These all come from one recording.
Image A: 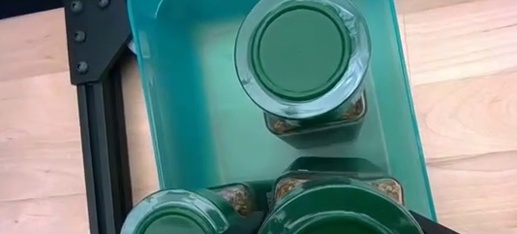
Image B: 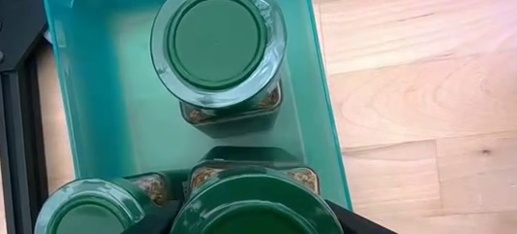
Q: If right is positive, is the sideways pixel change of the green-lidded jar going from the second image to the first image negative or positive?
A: positive
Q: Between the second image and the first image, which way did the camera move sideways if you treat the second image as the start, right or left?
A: left
